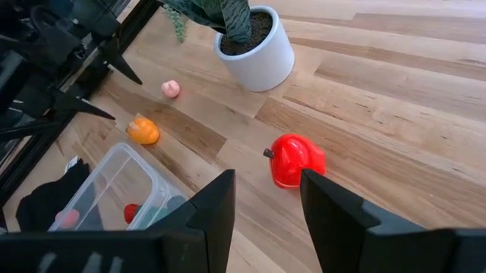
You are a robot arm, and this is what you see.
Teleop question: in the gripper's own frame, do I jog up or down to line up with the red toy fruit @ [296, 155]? Down.
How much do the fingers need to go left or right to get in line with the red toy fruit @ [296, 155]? Right by 3.8 centimeters.
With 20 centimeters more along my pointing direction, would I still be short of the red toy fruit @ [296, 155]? No.
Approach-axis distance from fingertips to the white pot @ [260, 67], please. Approx. 23.8 centimeters.
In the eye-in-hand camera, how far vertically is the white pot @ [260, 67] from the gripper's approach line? Up by 2.8 centimeters.
